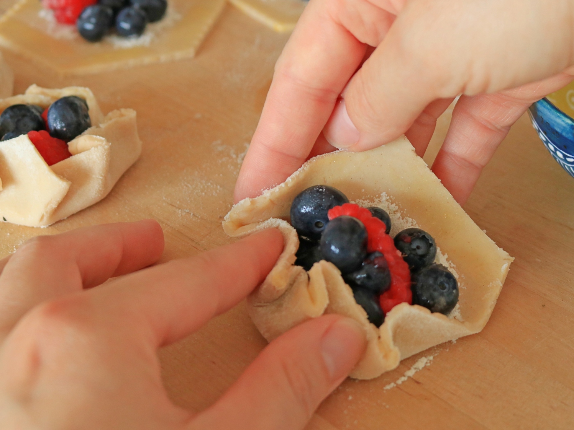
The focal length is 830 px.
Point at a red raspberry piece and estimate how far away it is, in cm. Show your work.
Position in the image: (386, 249)
Edge pixels: (353, 202), (409, 303)
Apparent size = sqrt((409 - 353)^2 + (303 - 202)^2) = 115 px
Actual size ≈ 3.2 cm
Depth = focal length * actual size / apparent size = 830 * 3.2 / 115 = 23.1 cm
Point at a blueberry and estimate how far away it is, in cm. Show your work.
Position in the image: (314, 209)
Edge pixels: (296, 230), (333, 187)
Apparent size = sqrt((333 - 296)^2 + (230 - 187)^2) = 57 px
Actual size ≈ 1.6 cm
Depth = focal length * actual size / apparent size = 830 * 1.6 / 57 = 23.3 cm
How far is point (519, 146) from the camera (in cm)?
30.9
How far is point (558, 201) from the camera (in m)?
0.28
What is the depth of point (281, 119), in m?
0.26
